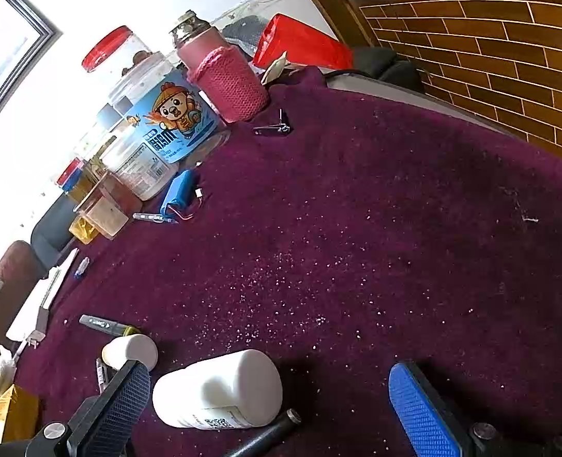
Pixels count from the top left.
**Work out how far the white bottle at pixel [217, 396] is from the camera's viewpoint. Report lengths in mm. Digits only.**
116

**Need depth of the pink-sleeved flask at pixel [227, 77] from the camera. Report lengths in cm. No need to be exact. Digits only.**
41

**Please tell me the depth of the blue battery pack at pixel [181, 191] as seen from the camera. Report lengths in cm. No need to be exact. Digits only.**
36

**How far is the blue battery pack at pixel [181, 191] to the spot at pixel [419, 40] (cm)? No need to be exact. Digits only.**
93

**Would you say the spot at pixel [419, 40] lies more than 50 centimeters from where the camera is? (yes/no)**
Yes

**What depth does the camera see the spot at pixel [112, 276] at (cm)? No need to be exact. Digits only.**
36

